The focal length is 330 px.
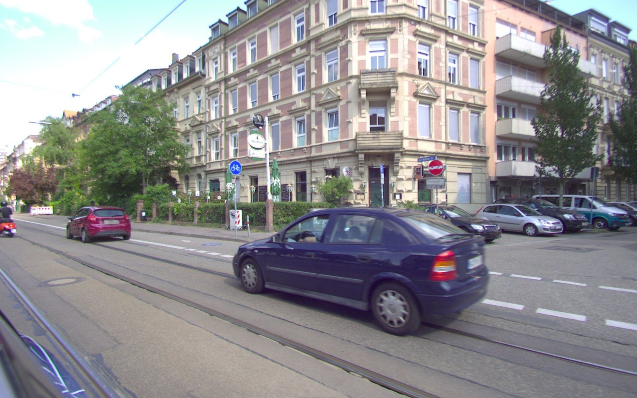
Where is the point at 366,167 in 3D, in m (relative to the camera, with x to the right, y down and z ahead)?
(3.14, -1.73, 19.53)

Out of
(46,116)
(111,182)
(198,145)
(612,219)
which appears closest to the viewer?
(612,219)

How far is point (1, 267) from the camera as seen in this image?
25.2ft

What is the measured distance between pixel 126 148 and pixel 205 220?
40.7 feet

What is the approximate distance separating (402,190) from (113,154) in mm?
25185

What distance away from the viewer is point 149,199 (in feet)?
88.7

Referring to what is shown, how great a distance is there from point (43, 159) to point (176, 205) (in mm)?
39178

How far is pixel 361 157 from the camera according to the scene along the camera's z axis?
18.8 m

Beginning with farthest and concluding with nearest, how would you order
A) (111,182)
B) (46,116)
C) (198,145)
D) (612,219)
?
(46,116) > (198,145) > (111,182) > (612,219)

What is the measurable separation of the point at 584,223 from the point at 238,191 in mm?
22949

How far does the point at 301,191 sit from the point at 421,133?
8.73 m

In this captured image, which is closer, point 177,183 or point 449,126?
point 449,126

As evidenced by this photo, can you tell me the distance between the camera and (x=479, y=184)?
22.4 m

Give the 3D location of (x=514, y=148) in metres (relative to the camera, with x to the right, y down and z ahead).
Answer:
(14.84, -3.54, 24.42)

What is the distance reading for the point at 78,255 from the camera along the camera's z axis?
9323 millimetres

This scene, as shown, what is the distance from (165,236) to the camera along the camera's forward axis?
1522 cm

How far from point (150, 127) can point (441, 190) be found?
2581 cm

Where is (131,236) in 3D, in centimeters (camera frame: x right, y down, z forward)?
(-746, 156, 1357)

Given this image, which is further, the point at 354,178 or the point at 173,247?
the point at 354,178

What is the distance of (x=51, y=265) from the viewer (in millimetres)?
7847

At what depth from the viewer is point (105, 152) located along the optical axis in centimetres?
2603

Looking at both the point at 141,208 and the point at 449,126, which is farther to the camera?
the point at 141,208

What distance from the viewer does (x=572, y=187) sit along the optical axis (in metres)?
28.2
